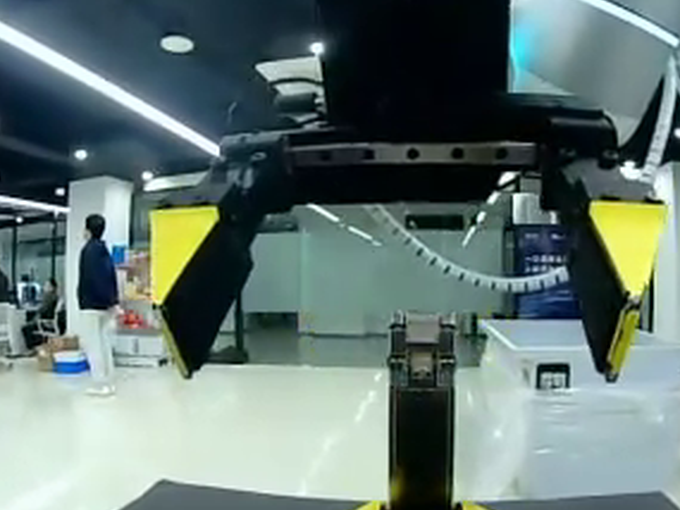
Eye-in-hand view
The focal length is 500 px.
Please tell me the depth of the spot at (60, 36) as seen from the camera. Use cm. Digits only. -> 292.5
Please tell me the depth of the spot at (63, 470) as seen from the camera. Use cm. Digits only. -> 246.7
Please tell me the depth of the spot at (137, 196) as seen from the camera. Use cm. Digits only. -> 640.1
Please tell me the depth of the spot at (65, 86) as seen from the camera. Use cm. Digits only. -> 379.2
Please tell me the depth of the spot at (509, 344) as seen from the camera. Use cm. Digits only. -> 246.5
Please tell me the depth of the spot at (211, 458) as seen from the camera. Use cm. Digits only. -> 281.7
